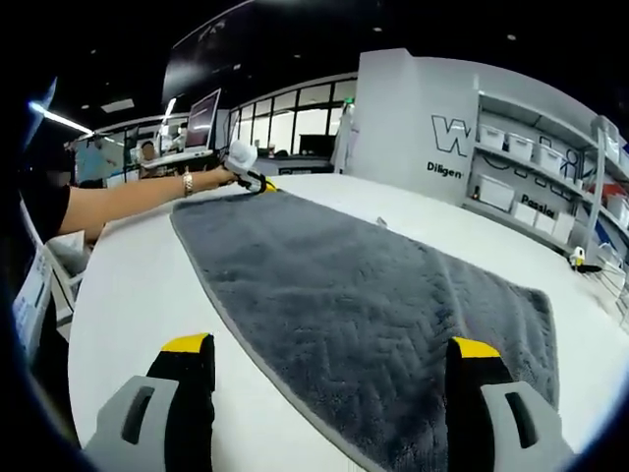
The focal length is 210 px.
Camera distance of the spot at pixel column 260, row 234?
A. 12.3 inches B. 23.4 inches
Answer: A. 12.3 inches
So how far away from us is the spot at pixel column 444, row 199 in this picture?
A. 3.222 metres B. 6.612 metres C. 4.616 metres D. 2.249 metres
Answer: D. 2.249 metres
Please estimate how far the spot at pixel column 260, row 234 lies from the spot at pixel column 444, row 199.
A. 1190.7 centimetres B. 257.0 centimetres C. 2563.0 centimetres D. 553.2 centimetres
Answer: B. 257.0 centimetres
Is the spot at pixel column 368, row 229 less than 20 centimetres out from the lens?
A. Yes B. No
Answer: B. No
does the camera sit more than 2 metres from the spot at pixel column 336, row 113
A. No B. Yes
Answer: B. Yes
